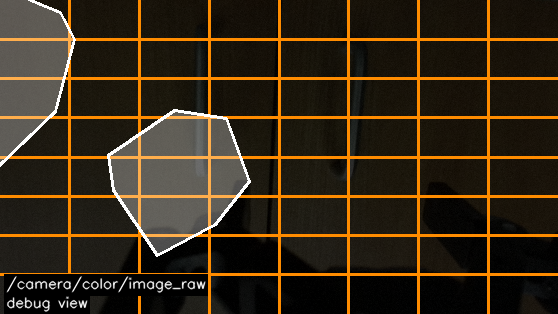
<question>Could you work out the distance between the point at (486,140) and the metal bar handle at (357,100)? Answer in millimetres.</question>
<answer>139 mm</answer>
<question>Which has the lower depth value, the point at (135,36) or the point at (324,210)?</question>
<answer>the point at (135,36)</answer>
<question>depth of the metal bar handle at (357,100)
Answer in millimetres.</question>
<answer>217 mm</answer>
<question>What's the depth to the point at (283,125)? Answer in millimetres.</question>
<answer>247 mm</answer>
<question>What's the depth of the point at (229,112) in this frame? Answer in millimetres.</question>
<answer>240 mm</answer>
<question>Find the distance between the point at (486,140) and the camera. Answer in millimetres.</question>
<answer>274 mm</answer>
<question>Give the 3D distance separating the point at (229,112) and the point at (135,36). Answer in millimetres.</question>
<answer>82 mm</answer>
